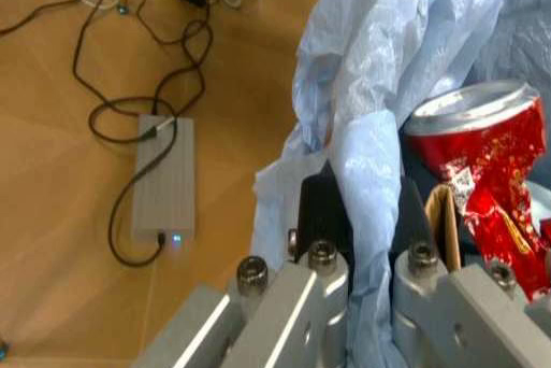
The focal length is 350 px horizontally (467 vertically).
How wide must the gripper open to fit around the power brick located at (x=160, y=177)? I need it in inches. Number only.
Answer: 5.0
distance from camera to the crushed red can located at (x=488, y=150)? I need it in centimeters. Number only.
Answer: 13.7
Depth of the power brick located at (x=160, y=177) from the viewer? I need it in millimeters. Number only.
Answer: 834
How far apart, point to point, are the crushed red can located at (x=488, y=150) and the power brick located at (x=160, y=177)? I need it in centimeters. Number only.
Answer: 83.4
